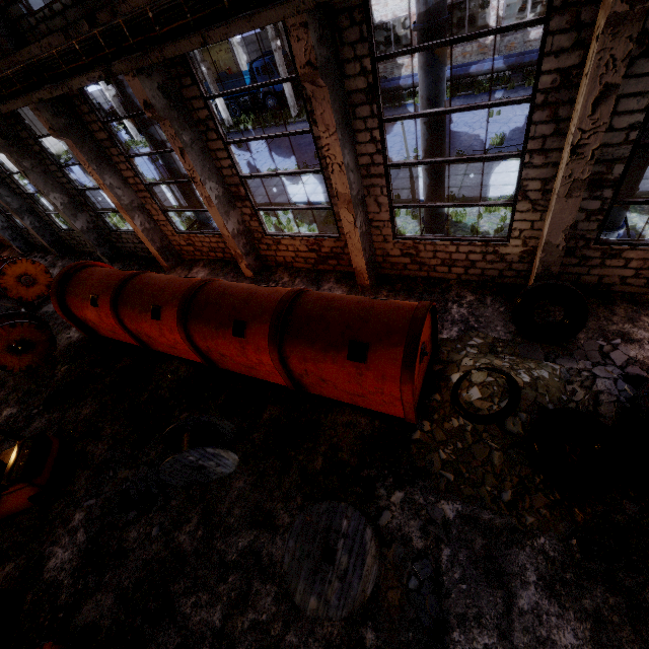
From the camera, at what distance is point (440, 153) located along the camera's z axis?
798cm

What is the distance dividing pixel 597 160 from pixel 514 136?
11162mm

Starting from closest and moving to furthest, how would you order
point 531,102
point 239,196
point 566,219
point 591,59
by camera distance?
point 591,59 < point 531,102 < point 566,219 < point 239,196

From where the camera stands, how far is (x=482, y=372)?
22.0 feet

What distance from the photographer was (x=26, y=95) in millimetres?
9406

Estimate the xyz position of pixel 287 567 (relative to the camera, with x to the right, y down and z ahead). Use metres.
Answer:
(-0.60, 3.93, 5.25)

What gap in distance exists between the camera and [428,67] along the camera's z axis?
6742mm

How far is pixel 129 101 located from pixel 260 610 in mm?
13995

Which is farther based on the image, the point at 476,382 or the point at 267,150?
the point at 267,150

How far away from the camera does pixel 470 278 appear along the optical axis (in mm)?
9117

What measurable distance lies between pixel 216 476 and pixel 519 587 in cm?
593

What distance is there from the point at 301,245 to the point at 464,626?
973 centimetres

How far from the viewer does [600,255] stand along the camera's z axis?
7246 millimetres

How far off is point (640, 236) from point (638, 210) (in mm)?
1343

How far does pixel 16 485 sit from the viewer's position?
7199 millimetres

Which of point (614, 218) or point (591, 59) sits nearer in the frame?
point (591, 59)

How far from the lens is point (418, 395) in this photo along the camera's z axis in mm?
7152

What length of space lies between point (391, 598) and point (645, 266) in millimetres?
8372

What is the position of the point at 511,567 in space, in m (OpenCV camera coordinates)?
(2.95, 3.83, 5.12)

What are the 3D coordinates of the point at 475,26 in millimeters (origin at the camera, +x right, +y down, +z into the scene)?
(11848, -23417, 25531)

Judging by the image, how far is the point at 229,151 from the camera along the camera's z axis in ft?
30.0

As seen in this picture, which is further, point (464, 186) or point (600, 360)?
point (464, 186)

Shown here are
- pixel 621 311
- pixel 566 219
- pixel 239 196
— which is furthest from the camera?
pixel 239 196
